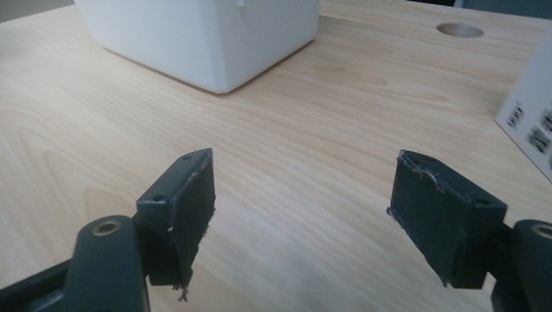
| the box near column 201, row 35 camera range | 8 inches |
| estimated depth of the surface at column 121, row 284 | 2 inches |
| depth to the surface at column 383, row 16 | 15 inches |
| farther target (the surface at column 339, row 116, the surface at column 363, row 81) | the surface at column 363, row 81 |
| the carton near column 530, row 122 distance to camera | 7 inches |
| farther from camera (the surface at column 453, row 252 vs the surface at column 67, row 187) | the surface at column 67, row 187 |
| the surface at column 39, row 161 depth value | 8 inches |
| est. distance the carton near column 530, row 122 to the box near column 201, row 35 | 9 inches |
